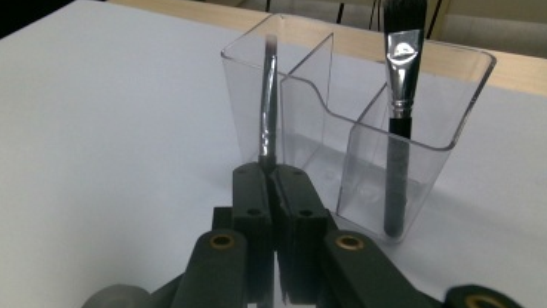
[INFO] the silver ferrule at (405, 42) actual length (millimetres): 44
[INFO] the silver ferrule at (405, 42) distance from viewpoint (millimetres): 166
